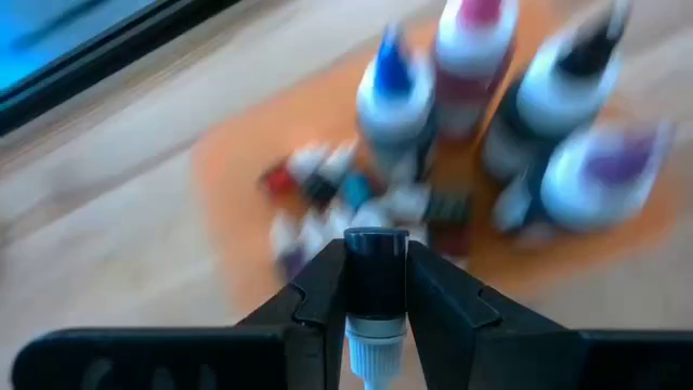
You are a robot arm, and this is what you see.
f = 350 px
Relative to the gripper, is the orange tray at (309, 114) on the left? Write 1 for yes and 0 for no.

1

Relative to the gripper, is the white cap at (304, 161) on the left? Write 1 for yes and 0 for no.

1

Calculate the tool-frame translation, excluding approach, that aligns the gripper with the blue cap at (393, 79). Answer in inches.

0.2 in right / 2.1 in up

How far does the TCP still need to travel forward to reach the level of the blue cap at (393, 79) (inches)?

about 1.3 in

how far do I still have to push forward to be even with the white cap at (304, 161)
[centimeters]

about 11.4 cm

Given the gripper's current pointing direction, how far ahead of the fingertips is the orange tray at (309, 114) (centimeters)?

about 14.8 cm

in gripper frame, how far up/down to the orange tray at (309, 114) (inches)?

1.1 in up

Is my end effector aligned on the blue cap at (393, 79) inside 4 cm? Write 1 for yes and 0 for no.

0

